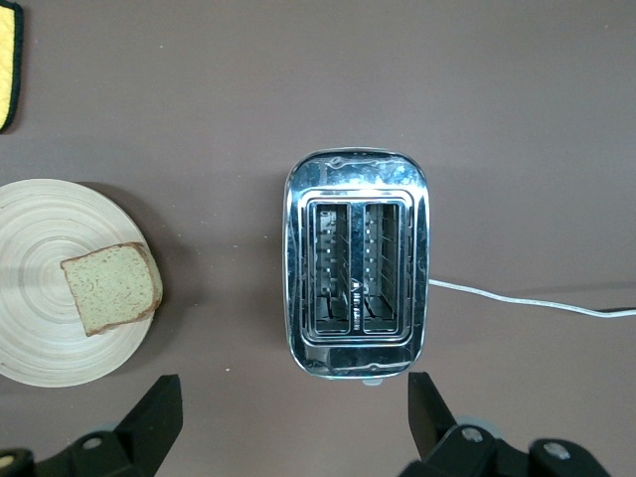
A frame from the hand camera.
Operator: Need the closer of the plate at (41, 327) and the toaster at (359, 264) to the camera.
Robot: the toaster
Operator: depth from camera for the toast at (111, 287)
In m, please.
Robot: 0.540 m
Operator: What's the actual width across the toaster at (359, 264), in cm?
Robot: 15.4 cm
